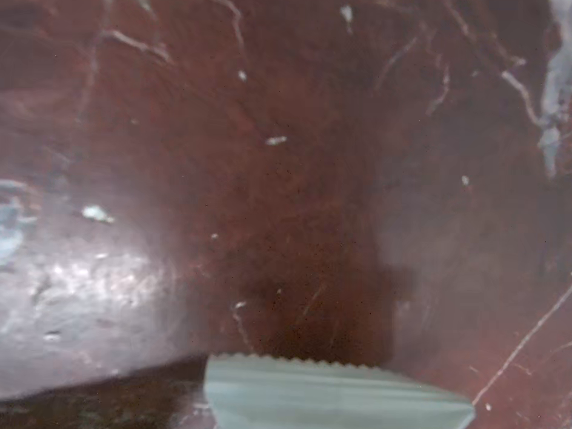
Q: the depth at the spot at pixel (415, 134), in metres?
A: Approximately 0.084 metres.
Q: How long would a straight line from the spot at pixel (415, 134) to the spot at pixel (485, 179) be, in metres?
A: Approximately 0.021 metres.
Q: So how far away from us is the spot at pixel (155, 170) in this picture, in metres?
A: Approximately 0.082 metres.
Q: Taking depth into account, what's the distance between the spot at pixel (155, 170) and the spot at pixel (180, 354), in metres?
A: Approximately 0.042 metres.
